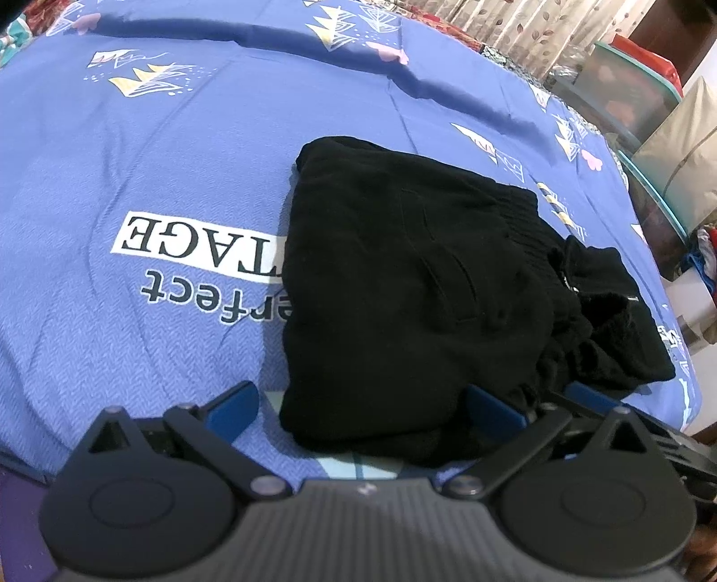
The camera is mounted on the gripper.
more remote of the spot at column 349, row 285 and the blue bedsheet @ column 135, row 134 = blue bedsheet @ column 135, row 134
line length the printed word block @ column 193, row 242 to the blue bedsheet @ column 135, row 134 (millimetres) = 129
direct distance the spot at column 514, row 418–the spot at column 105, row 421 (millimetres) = 127
